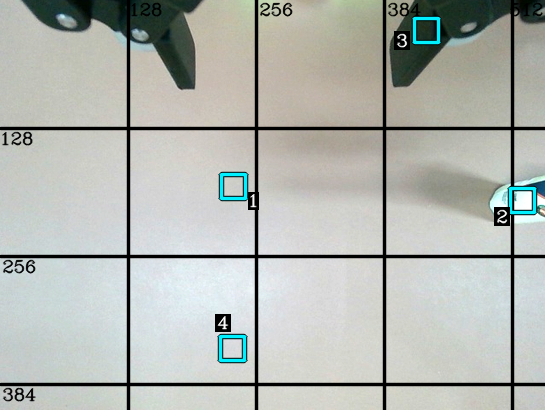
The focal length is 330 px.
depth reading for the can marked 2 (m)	0.53
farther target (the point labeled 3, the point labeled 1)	point labeled 1
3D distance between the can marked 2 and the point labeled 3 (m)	0.55
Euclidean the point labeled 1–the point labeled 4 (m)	0.29
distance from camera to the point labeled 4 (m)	0.58
